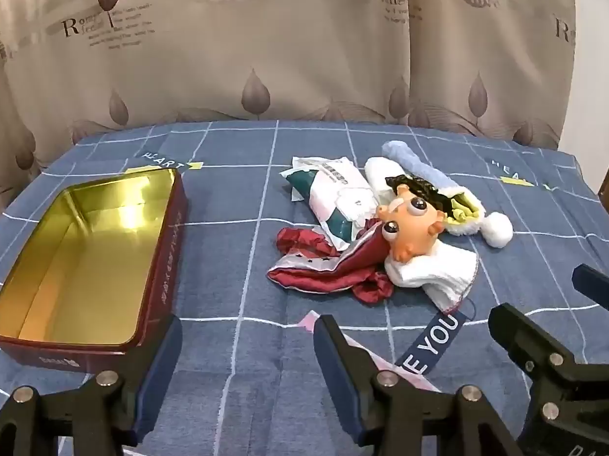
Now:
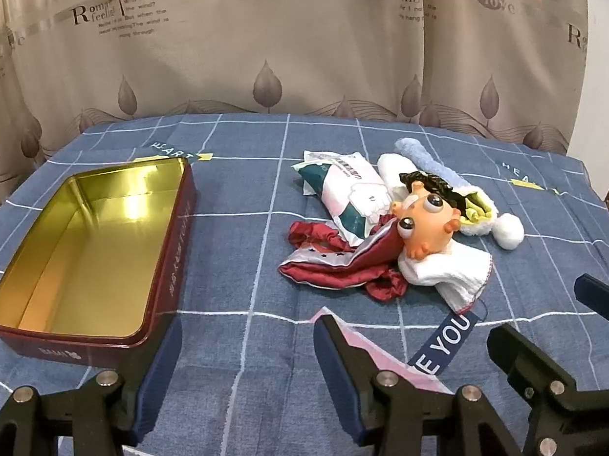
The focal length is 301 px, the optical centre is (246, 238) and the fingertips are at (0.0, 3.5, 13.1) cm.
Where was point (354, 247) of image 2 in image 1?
[341, 251]
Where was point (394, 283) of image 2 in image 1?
[381, 286]
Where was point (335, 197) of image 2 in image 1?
[322, 203]
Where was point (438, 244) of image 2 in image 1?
[422, 246]
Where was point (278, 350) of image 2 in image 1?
[267, 353]
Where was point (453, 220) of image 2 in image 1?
[437, 223]
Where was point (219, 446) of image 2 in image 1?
[212, 447]
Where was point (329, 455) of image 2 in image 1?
[318, 453]
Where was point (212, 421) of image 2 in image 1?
[204, 422]
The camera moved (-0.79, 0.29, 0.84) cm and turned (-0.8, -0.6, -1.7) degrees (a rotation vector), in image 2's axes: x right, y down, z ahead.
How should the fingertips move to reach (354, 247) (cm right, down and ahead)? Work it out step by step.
In image 1: (341, 251)
Lens distortion: too large to triangulate
Depth by eye ≈ 25.0 cm
Right of the camera ≈ 9.5 cm
Down from the camera ≈ 0.8 cm
From the fingertips = (right, down, depth) − fingertips = (9.5, 0.8, 25.0) − (0.0, 3.5, 13.1) = (9.5, -2.7, 11.9) cm
Between the fingers? no
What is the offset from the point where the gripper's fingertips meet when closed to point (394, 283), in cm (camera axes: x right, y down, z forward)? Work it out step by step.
In image 1: (381, 286)
Lens distortion: too large to triangulate
Depth by eye ≈ 22.1 cm
Right of the camera ≈ 12.0 cm
Down from the camera ≈ 3.7 cm
From the fingertips = (right, down, depth) − fingertips = (12.0, 3.7, 22.1) − (0.0, 3.5, 13.1) = (12.0, 0.2, 9.0) cm
Between the fingers? no
